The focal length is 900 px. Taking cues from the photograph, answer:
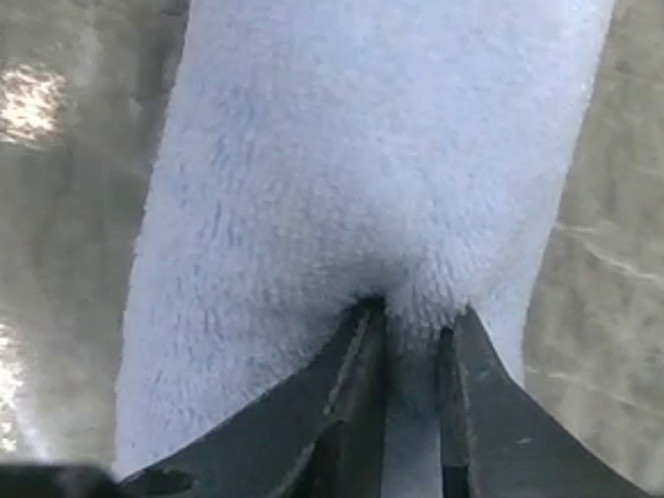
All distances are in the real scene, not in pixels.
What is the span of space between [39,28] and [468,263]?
0.09m

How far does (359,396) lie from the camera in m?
0.10

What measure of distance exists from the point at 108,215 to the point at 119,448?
1.71 inches

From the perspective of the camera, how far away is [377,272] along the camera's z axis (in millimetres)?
132

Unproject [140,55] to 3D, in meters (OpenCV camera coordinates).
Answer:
(-0.034, -0.035, 0.167)

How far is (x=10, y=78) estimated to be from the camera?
0.16 metres

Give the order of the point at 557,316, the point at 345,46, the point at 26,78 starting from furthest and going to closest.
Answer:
the point at 557,316 → the point at 26,78 → the point at 345,46

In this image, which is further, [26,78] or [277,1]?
[26,78]

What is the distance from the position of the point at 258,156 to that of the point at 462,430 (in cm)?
5.5

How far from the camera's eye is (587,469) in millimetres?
80

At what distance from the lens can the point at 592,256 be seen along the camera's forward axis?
0.637 feet

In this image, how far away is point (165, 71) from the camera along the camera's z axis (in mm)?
168

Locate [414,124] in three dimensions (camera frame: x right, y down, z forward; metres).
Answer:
(0.012, -0.018, 0.125)

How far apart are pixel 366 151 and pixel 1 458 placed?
0.334 ft

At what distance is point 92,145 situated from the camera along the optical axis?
16.9 cm

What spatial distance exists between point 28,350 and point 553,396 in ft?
0.36

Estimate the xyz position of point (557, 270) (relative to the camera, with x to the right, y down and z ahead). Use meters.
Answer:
(0.050, 0.005, 0.193)

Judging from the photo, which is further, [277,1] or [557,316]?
[557,316]

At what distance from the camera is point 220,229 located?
135 millimetres

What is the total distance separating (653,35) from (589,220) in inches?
1.67

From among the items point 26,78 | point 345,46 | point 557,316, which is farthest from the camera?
point 557,316

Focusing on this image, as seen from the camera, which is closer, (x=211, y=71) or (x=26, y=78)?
(x=211, y=71)

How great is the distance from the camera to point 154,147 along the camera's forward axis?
17.1 cm
